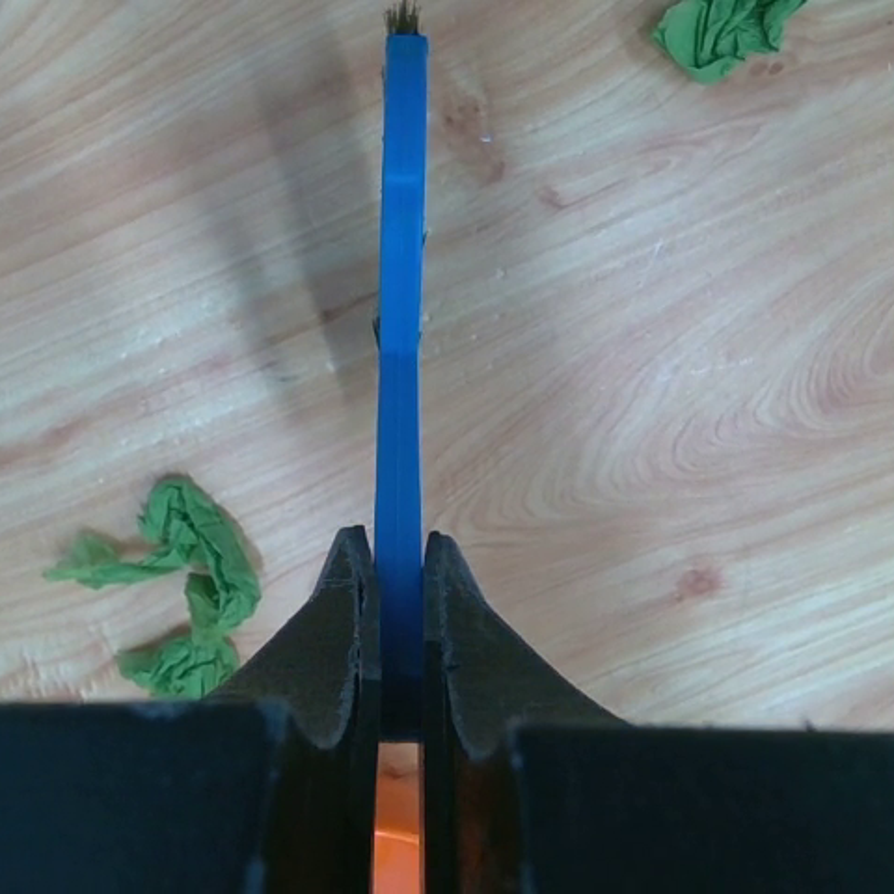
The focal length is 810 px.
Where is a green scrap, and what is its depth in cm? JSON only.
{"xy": [712, 47], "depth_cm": 22.8}
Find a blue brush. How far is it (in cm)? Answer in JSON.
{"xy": [405, 287], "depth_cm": 13.6}
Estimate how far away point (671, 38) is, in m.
0.23
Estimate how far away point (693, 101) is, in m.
0.24
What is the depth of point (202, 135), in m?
0.23
